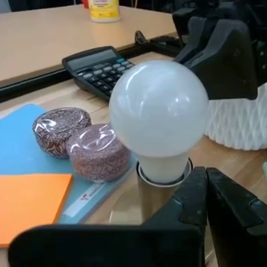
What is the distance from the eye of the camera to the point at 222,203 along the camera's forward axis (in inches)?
2.77

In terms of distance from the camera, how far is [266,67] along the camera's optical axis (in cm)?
16.0

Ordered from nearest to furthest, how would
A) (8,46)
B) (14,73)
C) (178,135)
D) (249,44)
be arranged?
(178,135) → (249,44) → (14,73) → (8,46)

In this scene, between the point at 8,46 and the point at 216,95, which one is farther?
the point at 8,46

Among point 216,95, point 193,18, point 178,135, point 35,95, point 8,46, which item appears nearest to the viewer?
point 178,135

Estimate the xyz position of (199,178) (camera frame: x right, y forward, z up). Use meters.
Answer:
(0.025, 0.087, -0.017)

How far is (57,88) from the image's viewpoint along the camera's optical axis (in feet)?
1.562

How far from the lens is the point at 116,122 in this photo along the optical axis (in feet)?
0.356

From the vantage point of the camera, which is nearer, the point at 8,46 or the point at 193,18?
the point at 193,18

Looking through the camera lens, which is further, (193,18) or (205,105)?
(193,18)

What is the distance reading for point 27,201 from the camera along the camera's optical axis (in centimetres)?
23.9

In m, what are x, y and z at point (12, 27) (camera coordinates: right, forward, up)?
(-0.406, 0.902, 0.361)

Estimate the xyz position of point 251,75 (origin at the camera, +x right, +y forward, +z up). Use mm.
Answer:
(84, 161, 42)

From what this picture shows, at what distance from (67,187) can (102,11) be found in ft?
2.700

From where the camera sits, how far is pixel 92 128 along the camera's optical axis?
0.266m

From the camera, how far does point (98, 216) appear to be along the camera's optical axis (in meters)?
0.227

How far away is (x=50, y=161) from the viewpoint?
0.959 ft

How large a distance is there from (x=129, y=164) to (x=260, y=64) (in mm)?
159

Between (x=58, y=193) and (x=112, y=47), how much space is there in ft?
1.189

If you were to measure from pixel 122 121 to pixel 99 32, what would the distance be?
0.779 m

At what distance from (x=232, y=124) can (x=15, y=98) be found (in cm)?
36.6

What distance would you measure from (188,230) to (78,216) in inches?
8.24

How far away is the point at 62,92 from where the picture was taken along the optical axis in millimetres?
459
